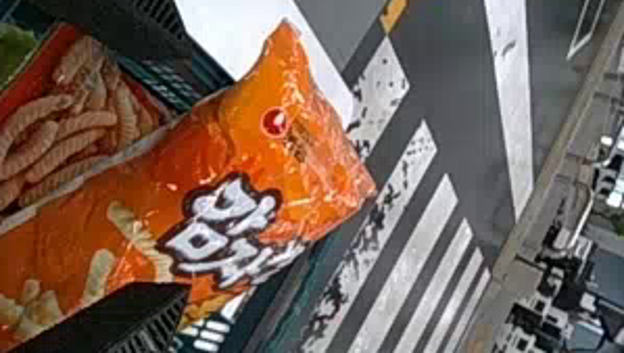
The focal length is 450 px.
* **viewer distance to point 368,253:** 264 cm
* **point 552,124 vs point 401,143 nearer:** point 401,143
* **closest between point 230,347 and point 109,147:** point 109,147
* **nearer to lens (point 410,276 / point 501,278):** point 410,276
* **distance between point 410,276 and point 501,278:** 327 cm
